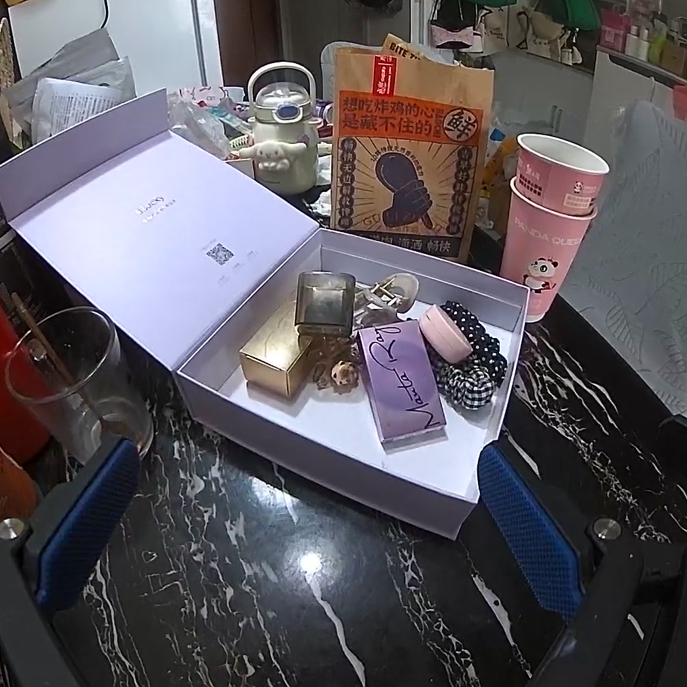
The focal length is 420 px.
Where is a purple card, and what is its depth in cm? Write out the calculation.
Position in the image: (402, 392)
Endpoints: (367, 388), (432, 370)
Size in the image = sqrt((432 - 367)^2 + (388 - 370)^2) = 67 px
Physical size ≈ 5.2 cm
Distance = focal length * physical size / size in the image = 420 * 5.2 / 67 = 32.6 cm
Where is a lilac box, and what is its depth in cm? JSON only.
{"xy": [172, 241], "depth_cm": 34.9}
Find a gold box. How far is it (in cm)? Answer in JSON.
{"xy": [274, 358], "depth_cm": 31.7}
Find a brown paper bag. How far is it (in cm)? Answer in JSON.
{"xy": [410, 121], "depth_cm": 34.5}
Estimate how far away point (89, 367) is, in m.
0.292
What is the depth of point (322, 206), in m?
0.561
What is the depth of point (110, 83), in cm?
49.8
